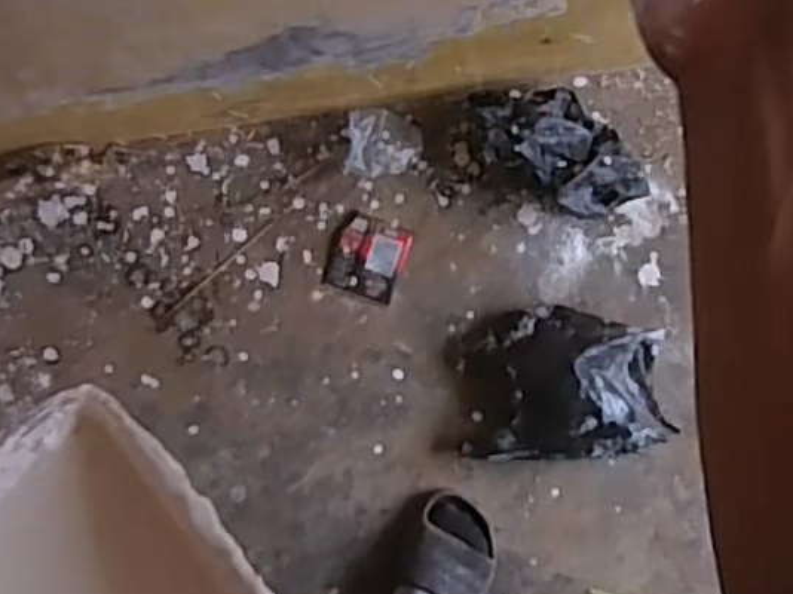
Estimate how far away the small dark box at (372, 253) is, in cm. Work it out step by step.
Opposite edges: (378, 219), (350, 295)
Physical size ≈ 9.9 cm
Size in the image = √((378 − 350)² + (295 − 219)²) = 81 px
Focal length ≈ 890 px
Distance = focal length × physical size ÷ size in the image = 890 × 9.9 ÷ 81 = 108.8 cm
